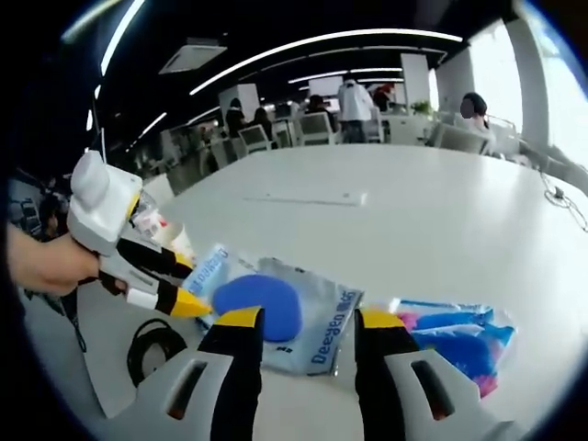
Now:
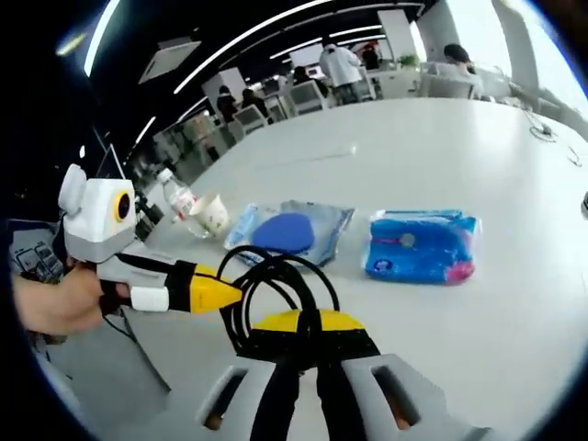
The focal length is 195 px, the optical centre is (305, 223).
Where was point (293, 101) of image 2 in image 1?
[301, 130]
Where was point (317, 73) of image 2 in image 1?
[331, 106]
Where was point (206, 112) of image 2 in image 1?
[215, 122]
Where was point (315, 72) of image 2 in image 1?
[329, 104]
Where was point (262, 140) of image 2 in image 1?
[259, 166]
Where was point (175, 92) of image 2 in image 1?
[190, 93]
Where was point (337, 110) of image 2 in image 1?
[344, 148]
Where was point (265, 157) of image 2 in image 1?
[259, 186]
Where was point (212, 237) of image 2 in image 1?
hidden
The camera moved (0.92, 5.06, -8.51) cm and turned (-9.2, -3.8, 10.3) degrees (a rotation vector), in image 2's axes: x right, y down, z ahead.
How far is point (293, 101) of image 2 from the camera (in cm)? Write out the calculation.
Match in image 1: (301, 130)
Lens distortion: too large to triangulate
Depth by eye ≈ 234.9 cm
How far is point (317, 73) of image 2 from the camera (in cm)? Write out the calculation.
Match in image 1: (331, 106)
Lens distortion: too large to triangulate
Depth by eye ≈ 255.1 cm
